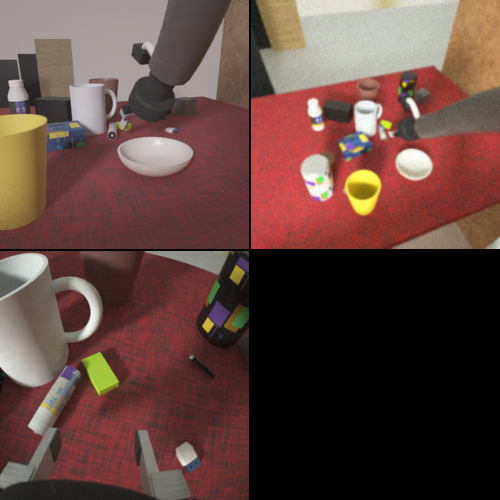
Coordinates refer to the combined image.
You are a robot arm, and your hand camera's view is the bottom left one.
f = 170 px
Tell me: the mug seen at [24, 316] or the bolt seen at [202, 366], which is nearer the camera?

The mug.

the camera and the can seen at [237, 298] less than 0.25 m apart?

Yes.

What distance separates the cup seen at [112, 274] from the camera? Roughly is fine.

Approximately 0.16 m.

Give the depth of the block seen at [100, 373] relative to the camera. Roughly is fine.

Approximately 0.16 m.

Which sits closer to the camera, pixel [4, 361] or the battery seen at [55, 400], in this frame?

Pixel [4, 361].

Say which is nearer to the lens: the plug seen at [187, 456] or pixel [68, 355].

The plug seen at [187, 456].

